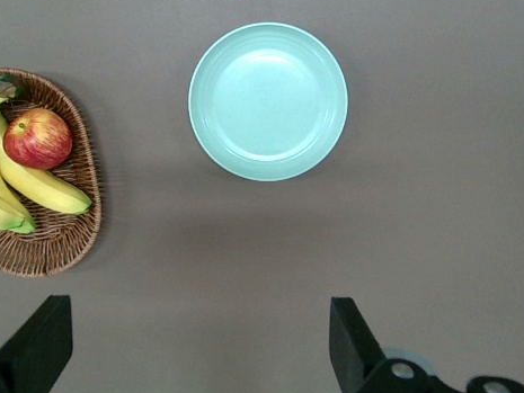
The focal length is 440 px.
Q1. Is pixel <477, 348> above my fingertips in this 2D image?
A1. no

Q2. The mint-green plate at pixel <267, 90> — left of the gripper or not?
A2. no

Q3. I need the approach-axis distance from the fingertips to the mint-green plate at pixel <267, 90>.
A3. approximately 0.404 metres

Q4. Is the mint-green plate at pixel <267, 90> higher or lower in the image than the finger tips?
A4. higher

